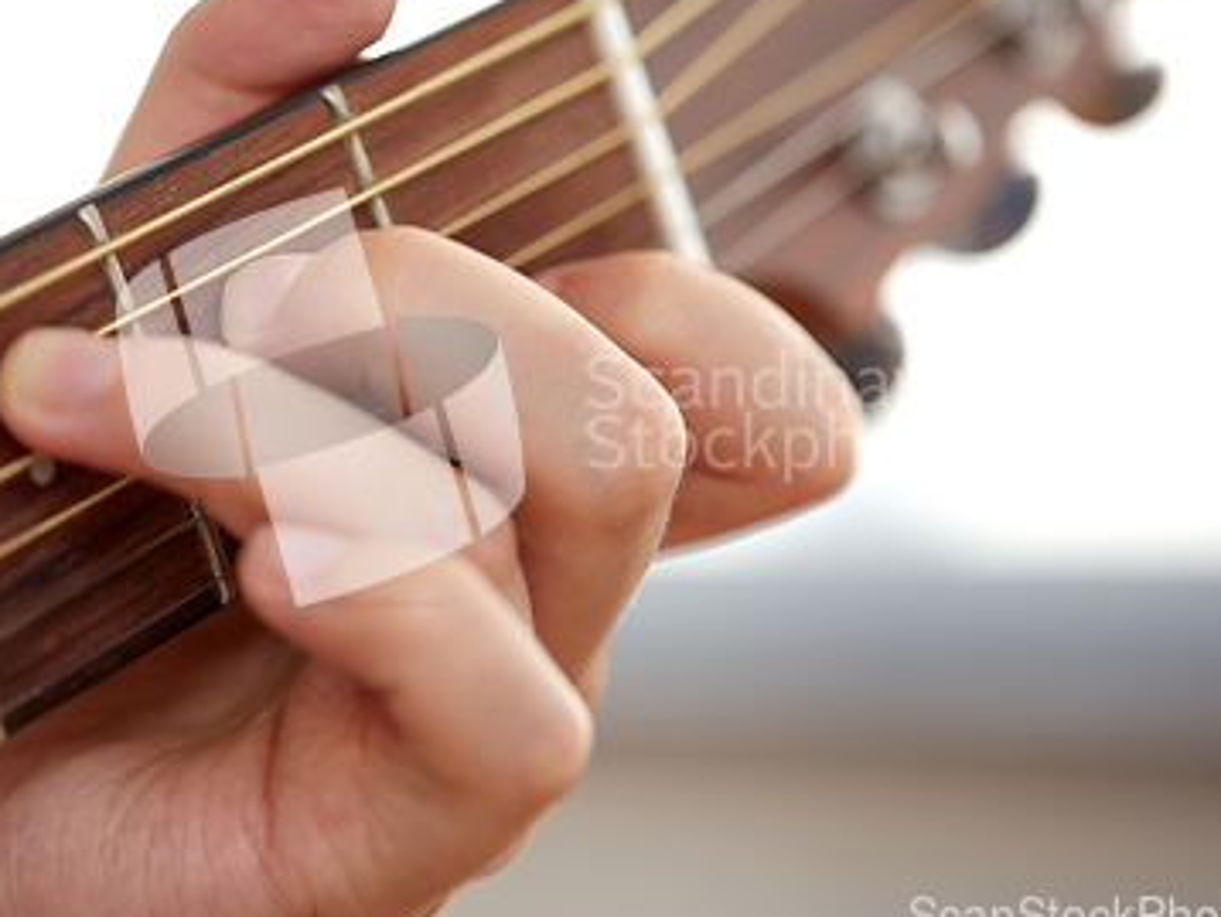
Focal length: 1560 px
longest extent of the fret wire at pixel column 117, row 308 (centimetres) = 4
depth reading for the fret wire at pixel column 117, row 308 (centimetres) = 16
